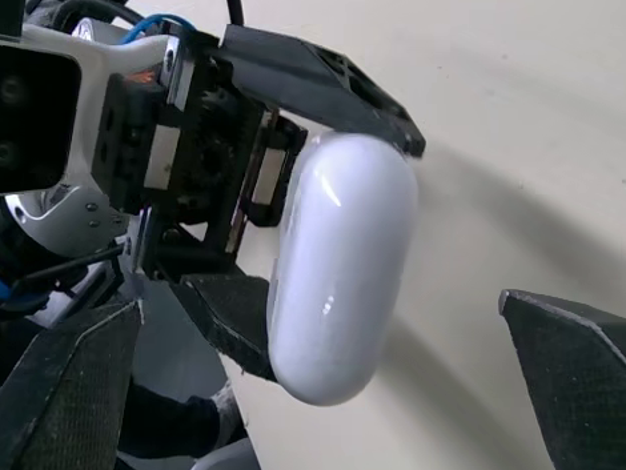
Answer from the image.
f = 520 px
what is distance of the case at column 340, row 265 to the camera approximately 80 mm
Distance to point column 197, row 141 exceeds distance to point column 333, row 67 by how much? approximately 37 mm
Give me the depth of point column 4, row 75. approximately 127 mm
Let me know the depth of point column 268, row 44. approximately 125 mm
